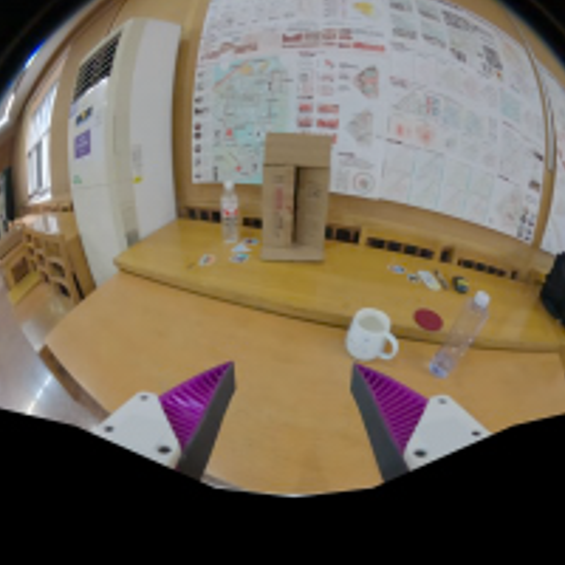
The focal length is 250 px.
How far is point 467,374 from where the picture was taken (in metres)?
0.465

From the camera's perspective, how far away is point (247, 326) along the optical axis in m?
0.626

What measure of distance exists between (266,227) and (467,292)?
75.4 cm

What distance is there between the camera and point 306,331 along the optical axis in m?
0.616

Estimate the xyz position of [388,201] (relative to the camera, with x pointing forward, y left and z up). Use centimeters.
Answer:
(87.5, -41.6, 31.6)

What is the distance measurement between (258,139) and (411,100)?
0.635 m

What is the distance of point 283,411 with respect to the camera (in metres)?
0.431

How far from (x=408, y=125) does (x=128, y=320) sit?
1133mm

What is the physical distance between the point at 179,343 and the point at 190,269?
270mm

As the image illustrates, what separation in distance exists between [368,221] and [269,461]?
89.7 cm

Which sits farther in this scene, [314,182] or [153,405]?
[314,182]

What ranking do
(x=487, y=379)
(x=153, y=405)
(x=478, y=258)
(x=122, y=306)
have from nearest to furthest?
(x=153, y=405) → (x=487, y=379) → (x=122, y=306) → (x=478, y=258)

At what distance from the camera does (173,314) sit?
64.2 centimetres

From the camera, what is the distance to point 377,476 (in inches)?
11.97

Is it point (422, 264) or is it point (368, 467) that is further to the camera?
point (422, 264)

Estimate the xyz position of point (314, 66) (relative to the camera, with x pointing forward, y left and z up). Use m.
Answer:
(0.657, -0.112, 0.820)

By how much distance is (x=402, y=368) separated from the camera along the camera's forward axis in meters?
0.509

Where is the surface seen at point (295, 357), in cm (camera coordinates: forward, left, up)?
(54.6, -2.8, -17.1)

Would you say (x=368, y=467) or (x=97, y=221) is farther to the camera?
(x=97, y=221)

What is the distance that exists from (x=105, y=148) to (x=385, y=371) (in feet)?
3.845

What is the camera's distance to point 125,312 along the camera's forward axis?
628 millimetres

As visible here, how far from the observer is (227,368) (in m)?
0.142

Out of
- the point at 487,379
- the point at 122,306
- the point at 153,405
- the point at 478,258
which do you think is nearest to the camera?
the point at 153,405
